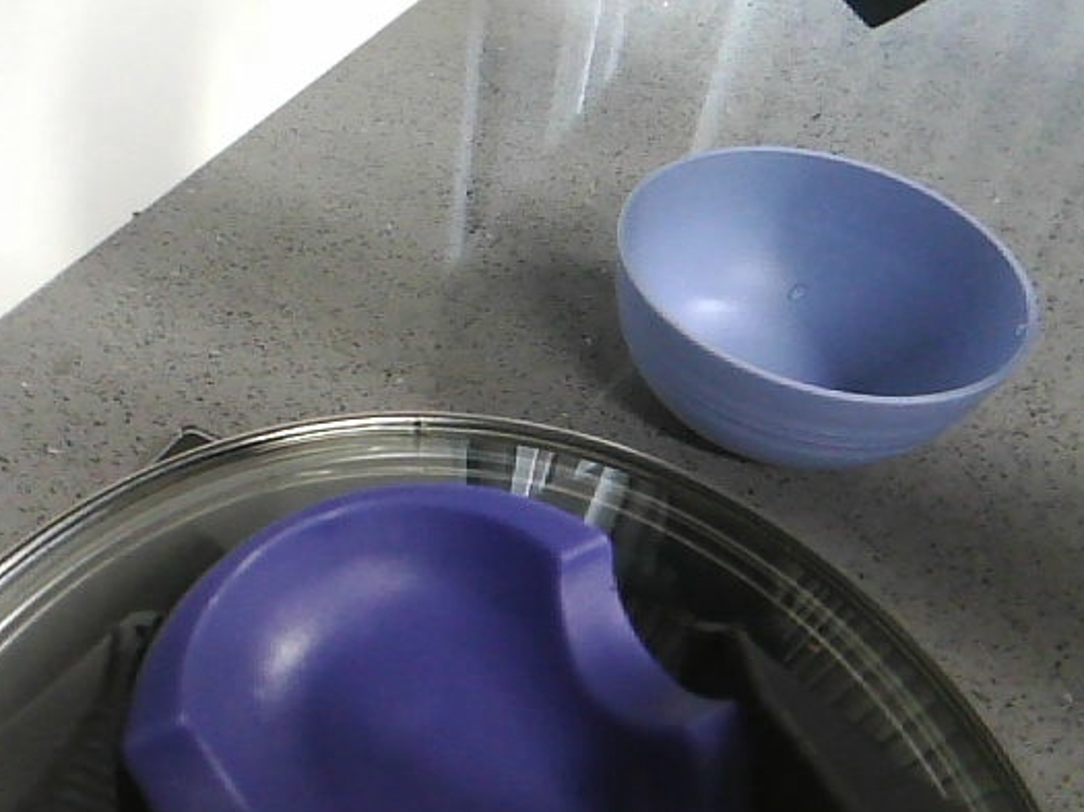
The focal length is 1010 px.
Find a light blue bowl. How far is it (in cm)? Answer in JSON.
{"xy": [820, 315], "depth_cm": 42.8}
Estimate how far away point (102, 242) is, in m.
0.46
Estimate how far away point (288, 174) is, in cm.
50.2
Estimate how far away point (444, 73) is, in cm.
58.2
